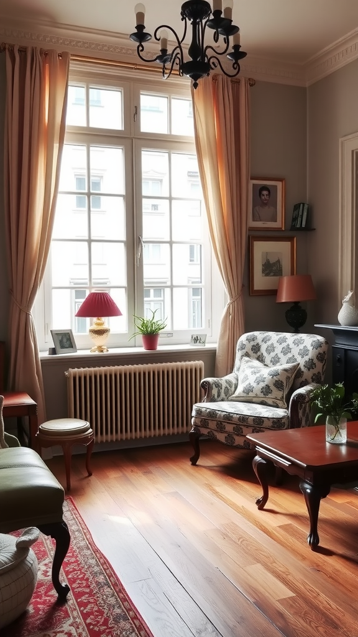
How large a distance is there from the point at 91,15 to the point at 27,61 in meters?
0.60

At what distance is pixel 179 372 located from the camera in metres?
4.64

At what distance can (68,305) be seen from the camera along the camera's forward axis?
4609 millimetres

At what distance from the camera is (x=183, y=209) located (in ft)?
16.3

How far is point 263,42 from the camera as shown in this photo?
15.2 feet

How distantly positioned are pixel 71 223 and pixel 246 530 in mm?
2837

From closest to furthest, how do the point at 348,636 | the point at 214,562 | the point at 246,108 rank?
the point at 348,636, the point at 214,562, the point at 246,108

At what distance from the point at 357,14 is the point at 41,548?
4265 mm

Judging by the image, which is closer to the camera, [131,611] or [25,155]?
[131,611]

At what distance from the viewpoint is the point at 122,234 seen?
474 cm

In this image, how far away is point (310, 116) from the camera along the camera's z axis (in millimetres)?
5203

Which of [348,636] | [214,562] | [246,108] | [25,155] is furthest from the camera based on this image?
[246,108]

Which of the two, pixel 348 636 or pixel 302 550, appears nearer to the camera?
pixel 348 636

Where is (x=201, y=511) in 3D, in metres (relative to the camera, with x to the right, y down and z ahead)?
(0.14, 1.16, 3.29)

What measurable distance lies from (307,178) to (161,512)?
348 centimetres

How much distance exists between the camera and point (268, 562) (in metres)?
2.65

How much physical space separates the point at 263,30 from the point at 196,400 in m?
3.09

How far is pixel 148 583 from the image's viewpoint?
2469 mm

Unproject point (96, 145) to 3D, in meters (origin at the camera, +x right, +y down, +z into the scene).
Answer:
(-0.70, -1.46, 4.63)

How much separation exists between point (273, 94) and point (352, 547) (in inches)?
156

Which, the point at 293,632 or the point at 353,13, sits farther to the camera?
the point at 353,13

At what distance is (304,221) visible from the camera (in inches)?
200

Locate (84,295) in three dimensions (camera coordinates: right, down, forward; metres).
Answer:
(-0.81, -0.19, 4.67)
